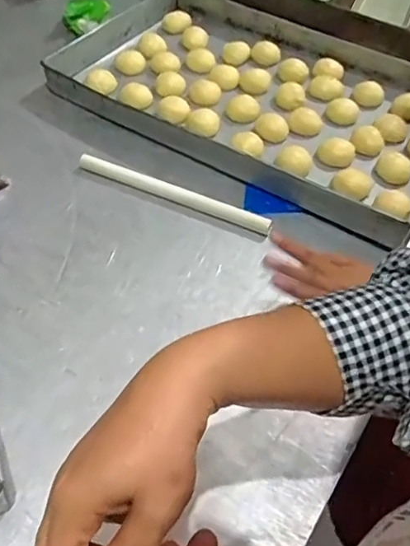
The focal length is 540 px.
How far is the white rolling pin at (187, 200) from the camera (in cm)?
73.3
